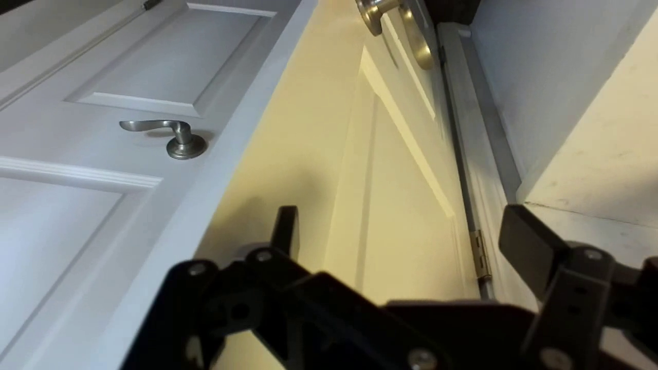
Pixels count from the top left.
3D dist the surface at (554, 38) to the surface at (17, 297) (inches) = 37.2
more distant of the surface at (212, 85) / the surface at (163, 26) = surface at (163, 26)
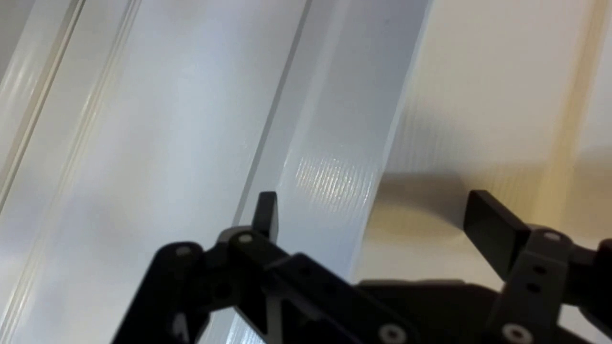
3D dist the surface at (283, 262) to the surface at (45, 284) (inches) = 17.1
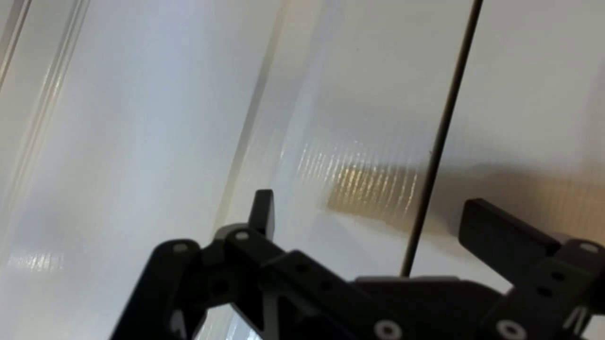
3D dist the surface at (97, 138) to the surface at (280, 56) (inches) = 7.1
